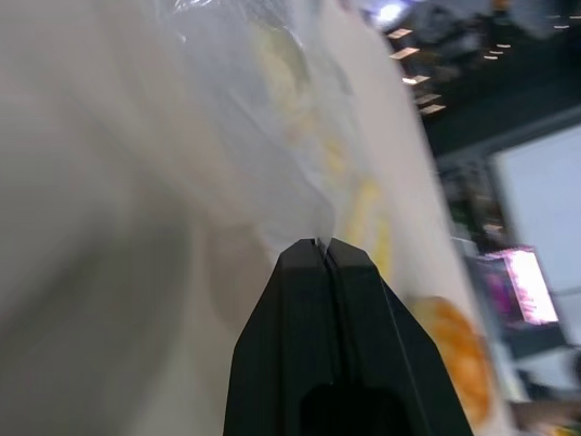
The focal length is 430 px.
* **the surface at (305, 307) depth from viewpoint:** 6.9 cm.
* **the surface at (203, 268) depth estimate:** 10.8 cm.
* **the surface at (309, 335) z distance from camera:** 6.4 cm.
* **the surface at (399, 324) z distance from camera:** 6.7 cm.
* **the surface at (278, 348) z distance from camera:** 6.4 cm.
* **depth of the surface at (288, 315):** 6.8 cm.
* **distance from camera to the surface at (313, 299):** 7.1 cm.
